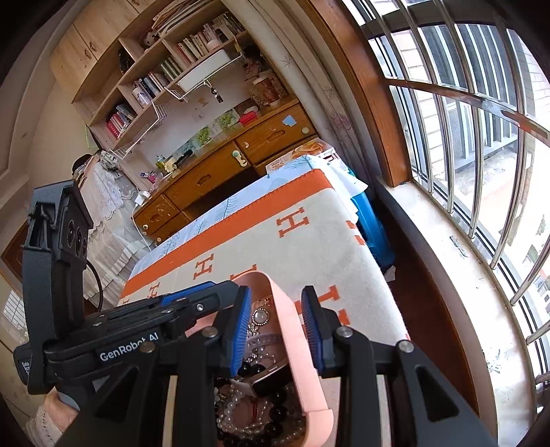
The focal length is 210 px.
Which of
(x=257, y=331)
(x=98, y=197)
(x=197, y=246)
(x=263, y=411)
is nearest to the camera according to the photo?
(x=263, y=411)

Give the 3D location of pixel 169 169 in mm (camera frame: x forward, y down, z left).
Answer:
(1291, -474, 741)

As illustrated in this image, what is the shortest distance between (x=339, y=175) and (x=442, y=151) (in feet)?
1.69

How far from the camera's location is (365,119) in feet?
1.99

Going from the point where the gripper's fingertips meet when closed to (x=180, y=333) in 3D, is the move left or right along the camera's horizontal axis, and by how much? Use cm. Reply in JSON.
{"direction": "left", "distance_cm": 5.2}

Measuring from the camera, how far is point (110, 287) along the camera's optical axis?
4.509 ft

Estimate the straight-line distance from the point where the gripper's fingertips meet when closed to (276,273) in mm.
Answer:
121

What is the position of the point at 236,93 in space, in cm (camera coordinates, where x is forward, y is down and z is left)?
(112.8, -94.2, 25.7)

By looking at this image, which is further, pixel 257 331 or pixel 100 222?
pixel 100 222

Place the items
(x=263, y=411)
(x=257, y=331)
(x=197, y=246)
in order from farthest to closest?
(x=197, y=246)
(x=257, y=331)
(x=263, y=411)

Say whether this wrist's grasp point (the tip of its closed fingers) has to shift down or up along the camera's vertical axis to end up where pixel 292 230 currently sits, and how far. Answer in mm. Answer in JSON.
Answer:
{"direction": "up", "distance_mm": 46}

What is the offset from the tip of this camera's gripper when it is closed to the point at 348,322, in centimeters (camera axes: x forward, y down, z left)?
(3.4, 3.7, -6.2)

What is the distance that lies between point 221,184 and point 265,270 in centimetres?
85.2

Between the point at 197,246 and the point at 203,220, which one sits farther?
the point at 203,220

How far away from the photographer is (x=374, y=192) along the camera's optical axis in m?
0.99

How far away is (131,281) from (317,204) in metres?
0.61

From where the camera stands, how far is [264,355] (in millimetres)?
176

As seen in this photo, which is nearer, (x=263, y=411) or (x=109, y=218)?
(x=263, y=411)

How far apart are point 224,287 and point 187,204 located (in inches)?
41.57

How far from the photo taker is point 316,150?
67.7cm

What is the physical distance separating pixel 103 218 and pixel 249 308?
1565mm

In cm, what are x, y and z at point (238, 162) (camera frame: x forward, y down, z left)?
(93.6, -35.3, 17.7)

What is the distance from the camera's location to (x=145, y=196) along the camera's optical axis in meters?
1.11

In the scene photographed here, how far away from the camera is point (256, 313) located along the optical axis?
0.713 ft

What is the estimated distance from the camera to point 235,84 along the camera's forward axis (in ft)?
3.56

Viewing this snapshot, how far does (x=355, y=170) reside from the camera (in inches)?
37.35

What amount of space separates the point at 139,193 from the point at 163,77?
0.81m
